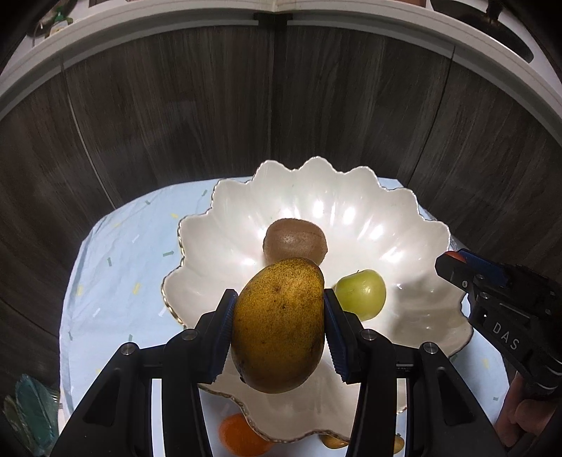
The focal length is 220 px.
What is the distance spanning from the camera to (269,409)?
0.363 ft

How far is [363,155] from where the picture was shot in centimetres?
39.9

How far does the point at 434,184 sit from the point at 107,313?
53.9 centimetres

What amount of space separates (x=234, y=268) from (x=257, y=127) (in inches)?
16.84

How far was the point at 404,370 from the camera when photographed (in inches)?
2.32

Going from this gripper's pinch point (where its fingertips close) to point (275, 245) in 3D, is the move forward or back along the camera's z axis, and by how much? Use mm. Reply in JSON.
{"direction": "forward", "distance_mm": 61}

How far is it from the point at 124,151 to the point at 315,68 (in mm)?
407

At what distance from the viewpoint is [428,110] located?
24.7 centimetres

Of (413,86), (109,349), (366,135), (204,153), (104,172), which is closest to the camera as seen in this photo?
(109,349)

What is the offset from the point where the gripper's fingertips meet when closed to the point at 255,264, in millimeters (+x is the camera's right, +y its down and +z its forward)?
(-24, -7, 97)

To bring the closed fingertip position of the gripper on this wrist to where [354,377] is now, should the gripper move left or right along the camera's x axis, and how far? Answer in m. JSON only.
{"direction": "right", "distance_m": 0.027}

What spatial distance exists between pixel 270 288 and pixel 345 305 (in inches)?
3.84

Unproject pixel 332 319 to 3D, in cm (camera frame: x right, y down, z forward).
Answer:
(2.4, 3.5, 8.8)

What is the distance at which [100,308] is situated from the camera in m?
0.178

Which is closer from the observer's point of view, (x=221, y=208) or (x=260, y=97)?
(x=221, y=208)

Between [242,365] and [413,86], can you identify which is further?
[413,86]

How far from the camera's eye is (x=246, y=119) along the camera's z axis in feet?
1.521

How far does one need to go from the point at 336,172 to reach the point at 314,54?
0.301m

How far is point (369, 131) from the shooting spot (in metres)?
0.357

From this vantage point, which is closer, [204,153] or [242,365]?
[242,365]

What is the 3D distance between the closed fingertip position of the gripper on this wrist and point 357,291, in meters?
0.075

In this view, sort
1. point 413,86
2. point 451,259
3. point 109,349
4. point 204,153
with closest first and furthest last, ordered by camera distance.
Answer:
point 451,259
point 109,349
point 413,86
point 204,153

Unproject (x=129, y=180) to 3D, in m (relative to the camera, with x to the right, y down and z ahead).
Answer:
(-0.287, -0.113, 0.335)

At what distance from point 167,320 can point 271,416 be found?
0.140 m

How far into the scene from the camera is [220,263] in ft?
0.677

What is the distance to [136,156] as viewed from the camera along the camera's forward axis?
31.9 centimetres

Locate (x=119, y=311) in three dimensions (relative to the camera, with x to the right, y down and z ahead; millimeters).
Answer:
(-176, 80, 183)
